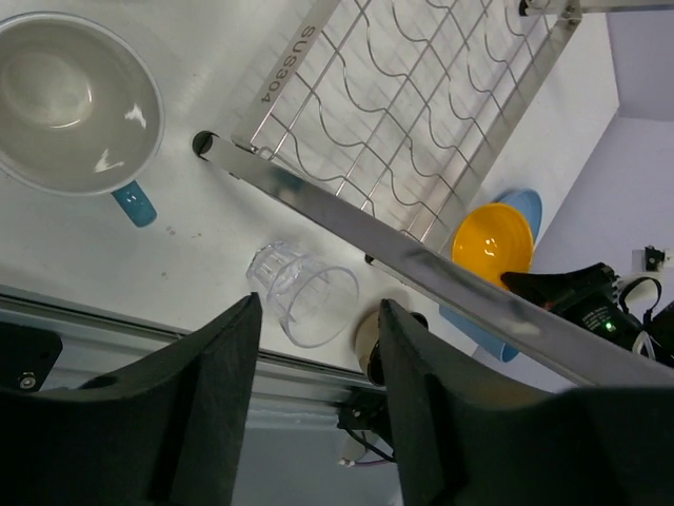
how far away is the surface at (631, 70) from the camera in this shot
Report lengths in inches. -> 30.0 inches
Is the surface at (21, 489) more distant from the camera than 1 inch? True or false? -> True
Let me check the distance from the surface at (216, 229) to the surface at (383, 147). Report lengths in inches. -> 8.3 inches
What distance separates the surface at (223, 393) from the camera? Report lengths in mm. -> 101 millimetres
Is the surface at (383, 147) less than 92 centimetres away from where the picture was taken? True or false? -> True
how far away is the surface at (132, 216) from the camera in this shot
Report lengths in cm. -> 24.8 centimetres
